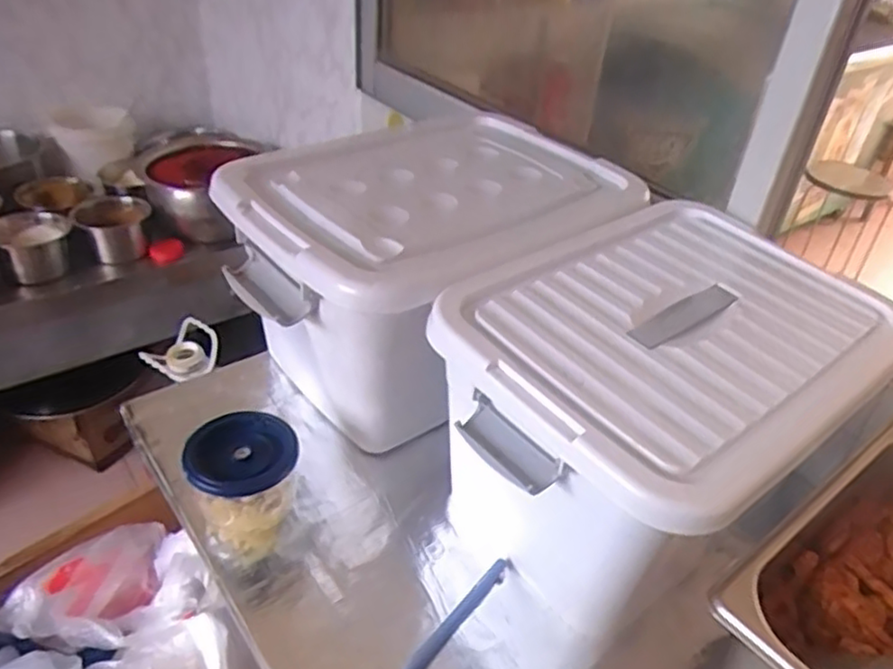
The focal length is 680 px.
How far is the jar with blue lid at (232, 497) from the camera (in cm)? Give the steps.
Endpoints: (241, 410), (242, 566)
True size ≈ 14.7 cm
Apparent size = √((242 − 241)² + (566 − 410)²) = 156 px
Distance = focal length × true size ÷ apparent size = 680 × 14.7 ÷ 156 = 64.1 cm
